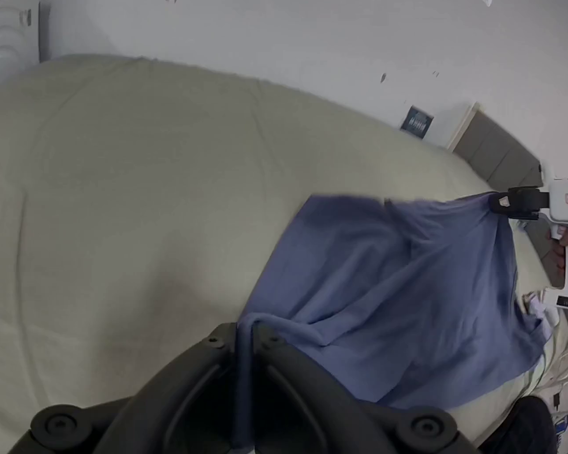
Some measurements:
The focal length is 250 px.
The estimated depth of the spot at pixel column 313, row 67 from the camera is 934mm.
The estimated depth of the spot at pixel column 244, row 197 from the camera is 347mm.
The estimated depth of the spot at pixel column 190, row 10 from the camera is 689mm.
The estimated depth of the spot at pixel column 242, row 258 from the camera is 281mm.
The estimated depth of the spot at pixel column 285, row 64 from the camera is 911mm.
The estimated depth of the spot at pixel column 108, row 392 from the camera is 143mm.
